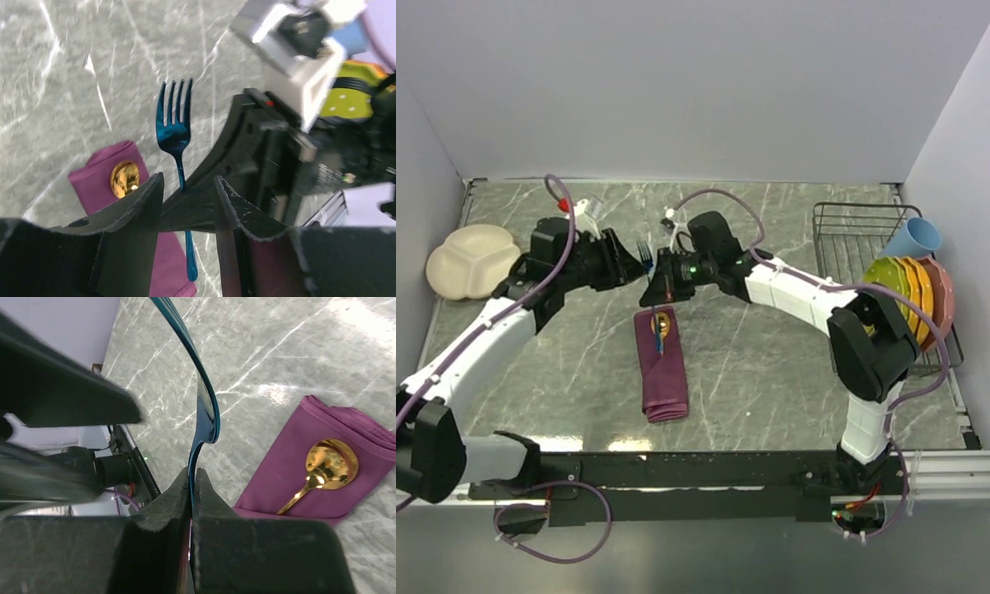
<question>If you want to line up with the blue fork at pixel x=173, y=126, is it a left or a right move?</question>
<answer>Left.</answer>
<question>Along the approach direction, how far must the gripper still advance to reach the blue fork at pixel x=173, y=126?</question>
<answer>1.2 inches.</answer>
